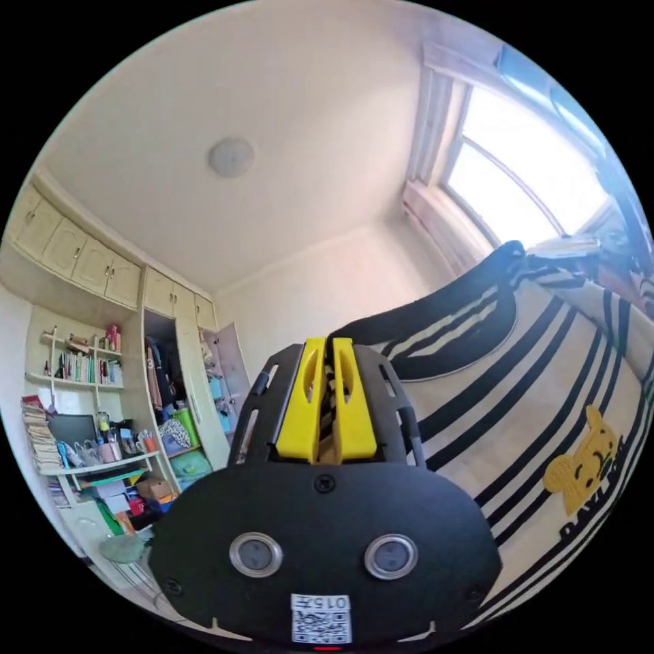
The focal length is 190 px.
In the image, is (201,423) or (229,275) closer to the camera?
(201,423)

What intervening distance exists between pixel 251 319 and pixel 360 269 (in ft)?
5.446

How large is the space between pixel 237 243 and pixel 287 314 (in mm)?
1115

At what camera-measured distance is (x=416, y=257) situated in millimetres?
2487

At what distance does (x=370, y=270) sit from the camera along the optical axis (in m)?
2.514

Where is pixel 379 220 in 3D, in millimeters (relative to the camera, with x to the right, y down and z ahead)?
(782, -1787, 2689)

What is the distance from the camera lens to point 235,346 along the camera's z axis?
7.928 ft

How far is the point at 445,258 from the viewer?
2027 millimetres

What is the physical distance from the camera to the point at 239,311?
8.512 feet

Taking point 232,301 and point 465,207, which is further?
point 232,301

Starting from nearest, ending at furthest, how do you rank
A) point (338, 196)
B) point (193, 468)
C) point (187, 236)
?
point (193, 468), point (187, 236), point (338, 196)

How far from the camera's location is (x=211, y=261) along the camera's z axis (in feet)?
6.744

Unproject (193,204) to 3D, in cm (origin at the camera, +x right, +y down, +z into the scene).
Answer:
(-127.3, -119.1, 125.3)

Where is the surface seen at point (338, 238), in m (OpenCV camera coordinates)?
(0.123, -1.418, 2.696)

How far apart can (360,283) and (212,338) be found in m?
2.214

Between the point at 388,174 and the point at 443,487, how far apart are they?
2852mm

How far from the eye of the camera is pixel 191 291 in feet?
7.053

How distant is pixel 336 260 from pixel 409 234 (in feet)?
4.068

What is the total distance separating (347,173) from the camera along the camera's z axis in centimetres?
172.0

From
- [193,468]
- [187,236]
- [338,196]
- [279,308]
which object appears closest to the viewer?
[193,468]

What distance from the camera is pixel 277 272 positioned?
8.760 ft

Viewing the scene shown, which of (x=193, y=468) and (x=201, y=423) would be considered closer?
(x=193, y=468)

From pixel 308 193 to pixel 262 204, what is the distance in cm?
52.6
